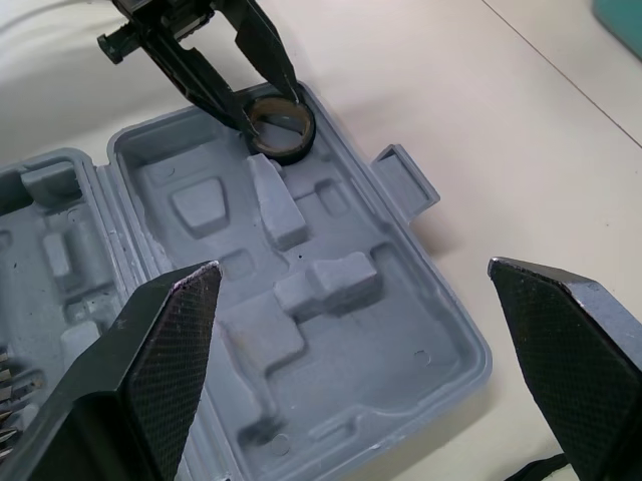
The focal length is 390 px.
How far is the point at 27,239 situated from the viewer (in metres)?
0.201

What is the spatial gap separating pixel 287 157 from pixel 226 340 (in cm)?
10.5

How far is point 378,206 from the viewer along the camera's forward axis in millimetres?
207

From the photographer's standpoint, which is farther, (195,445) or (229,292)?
(229,292)

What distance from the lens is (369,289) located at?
0.194m

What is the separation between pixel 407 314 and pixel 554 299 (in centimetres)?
12.0

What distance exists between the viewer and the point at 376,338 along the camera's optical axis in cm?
18.8

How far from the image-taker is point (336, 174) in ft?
0.738

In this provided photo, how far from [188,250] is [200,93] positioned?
0.266 ft

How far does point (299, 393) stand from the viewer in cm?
17.6

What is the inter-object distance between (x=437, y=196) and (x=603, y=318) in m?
0.136

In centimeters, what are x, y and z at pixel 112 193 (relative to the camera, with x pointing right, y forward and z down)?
(-10.8, 20.1, -2.5)

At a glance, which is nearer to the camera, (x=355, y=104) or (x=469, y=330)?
(x=469, y=330)

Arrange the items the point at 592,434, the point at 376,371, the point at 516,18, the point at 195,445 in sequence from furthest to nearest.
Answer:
the point at 516,18, the point at 376,371, the point at 195,445, the point at 592,434

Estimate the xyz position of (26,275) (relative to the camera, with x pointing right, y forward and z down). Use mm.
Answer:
(-146, 193, 16)

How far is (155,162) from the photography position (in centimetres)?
22.4

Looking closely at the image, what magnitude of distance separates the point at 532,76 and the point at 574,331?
276mm

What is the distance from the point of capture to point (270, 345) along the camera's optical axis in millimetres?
183

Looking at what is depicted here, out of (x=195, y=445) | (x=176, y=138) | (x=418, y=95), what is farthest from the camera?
(x=418, y=95)

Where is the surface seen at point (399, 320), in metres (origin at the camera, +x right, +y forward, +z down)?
(0.037, 0.191, 0.038)

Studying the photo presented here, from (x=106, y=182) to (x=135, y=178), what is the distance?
0.018 m

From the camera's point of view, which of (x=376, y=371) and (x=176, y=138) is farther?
(x=176, y=138)

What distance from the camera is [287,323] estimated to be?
187 millimetres
